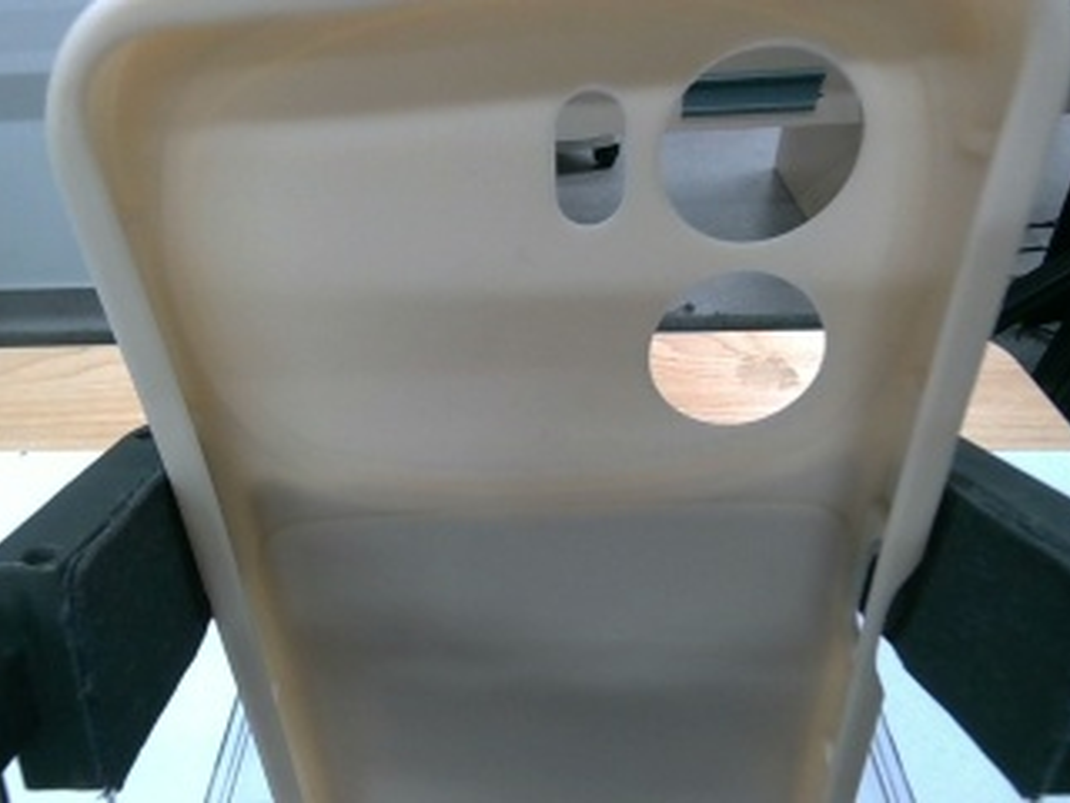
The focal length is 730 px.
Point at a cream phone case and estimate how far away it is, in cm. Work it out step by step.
Position in the image: (543, 416)
Edges: (145, 401), (964, 401)
Size in pixels = 964 - 145 = 819 px
Physical size ~ 7.7 cm
Depth = focal length * physical size / size in pixels = 730 * 7.7 / 819 = 6.9 cm
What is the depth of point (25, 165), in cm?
130.3
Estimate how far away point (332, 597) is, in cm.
8.4
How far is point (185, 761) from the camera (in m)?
0.18
